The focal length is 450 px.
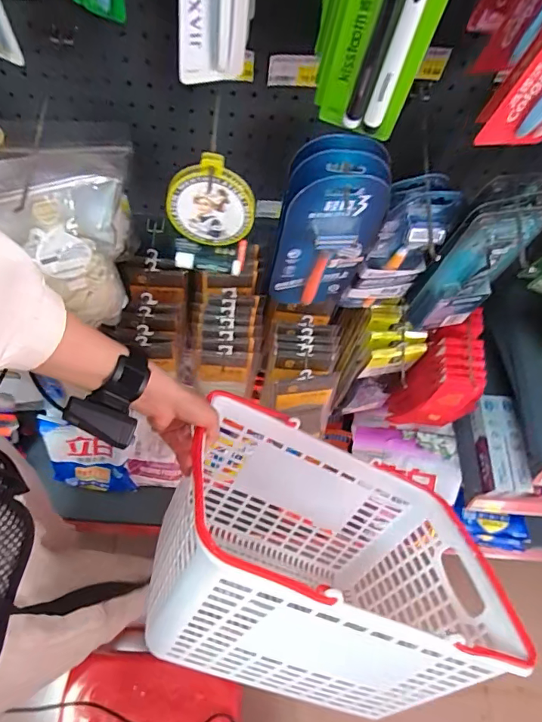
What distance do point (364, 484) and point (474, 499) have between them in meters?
0.33

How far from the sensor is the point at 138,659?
65.1cm

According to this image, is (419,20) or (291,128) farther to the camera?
(291,128)

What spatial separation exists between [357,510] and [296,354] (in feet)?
0.89

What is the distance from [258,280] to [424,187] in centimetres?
31.0

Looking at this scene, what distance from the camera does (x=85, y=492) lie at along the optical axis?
1043 millimetres

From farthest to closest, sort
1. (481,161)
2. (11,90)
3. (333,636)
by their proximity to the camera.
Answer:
1. (481,161)
2. (11,90)
3. (333,636)

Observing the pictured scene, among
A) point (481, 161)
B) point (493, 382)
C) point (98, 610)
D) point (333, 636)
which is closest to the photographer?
point (333, 636)

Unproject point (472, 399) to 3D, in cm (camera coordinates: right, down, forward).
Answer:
(31.6, 8.0, 76.8)

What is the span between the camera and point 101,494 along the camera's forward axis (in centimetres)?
105.0

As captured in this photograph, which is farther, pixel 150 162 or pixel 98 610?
pixel 150 162

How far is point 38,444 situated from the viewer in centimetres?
96.8

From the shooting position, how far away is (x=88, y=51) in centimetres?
56.7

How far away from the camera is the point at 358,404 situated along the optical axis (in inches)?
36.25

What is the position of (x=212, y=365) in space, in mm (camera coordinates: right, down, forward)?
(-102, 22, 740)

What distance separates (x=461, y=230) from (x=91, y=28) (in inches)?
18.05

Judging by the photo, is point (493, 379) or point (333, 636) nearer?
point (333, 636)

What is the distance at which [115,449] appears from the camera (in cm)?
102.0

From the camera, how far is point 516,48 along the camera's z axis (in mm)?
467

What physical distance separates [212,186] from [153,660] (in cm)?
70.4

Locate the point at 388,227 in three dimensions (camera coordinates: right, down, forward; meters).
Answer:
(0.122, -0.131, 0.550)

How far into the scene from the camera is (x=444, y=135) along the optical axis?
622mm

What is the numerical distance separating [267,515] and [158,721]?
14.96 inches
